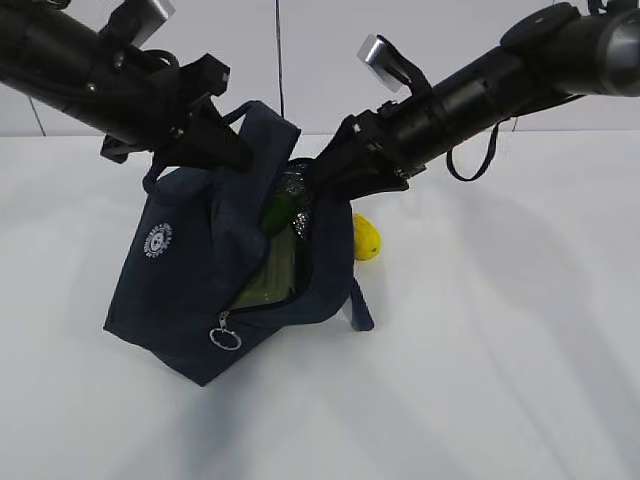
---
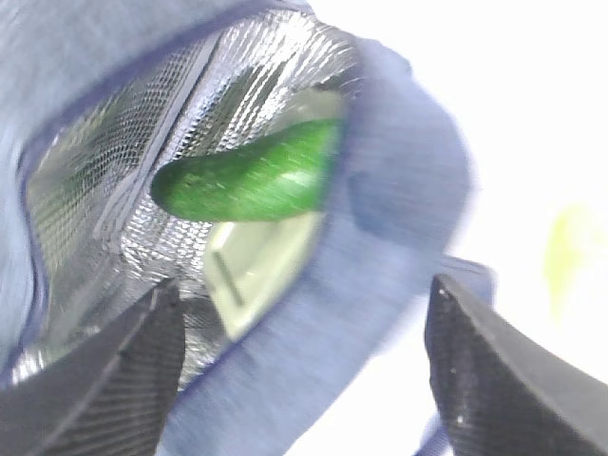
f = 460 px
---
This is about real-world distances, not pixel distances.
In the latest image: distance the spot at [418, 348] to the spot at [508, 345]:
18.0 centimetres
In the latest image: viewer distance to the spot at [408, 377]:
25.8 centimetres
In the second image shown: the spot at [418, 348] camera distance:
25.6 centimetres
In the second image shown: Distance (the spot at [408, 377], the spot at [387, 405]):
2.2 centimetres
